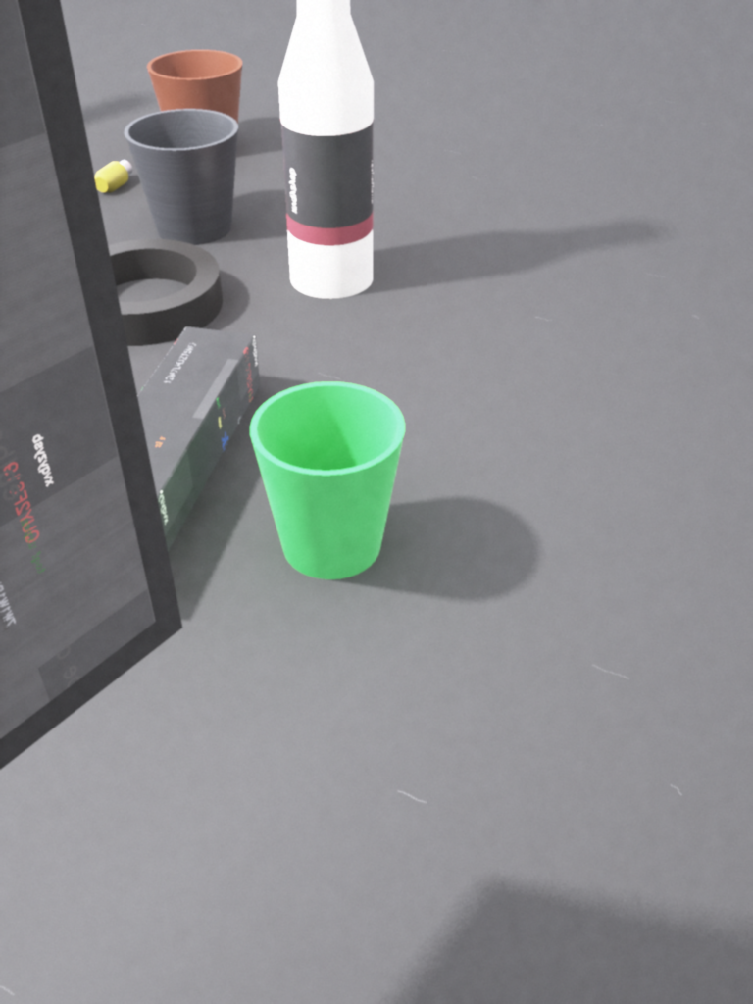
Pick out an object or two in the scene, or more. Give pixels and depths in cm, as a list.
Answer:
- plug (113, 175): 79.8 cm

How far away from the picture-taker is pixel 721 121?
0.94 meters

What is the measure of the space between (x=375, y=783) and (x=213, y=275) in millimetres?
395

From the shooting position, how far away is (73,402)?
217 millimetres

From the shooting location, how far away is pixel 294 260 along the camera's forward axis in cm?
67.3

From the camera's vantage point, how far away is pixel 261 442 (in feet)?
1.45

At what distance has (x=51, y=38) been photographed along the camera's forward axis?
0.18m

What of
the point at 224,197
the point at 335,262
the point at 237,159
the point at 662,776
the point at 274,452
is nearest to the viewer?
the point at 662,776

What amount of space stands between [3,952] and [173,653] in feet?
0.46

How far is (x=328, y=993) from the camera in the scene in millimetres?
323

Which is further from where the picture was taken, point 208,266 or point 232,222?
point 232,222

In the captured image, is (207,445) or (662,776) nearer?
(662,776)

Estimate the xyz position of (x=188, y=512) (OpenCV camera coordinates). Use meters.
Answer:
(-0.099, 0.005, 0.504)

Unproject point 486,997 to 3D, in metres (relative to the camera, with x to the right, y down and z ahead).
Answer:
(0.037, 0.168, 0.323)

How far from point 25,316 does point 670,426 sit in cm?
44.3

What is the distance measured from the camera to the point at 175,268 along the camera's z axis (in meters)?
0.69

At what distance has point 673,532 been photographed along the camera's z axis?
496mm

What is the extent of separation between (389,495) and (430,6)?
1033 millimetres
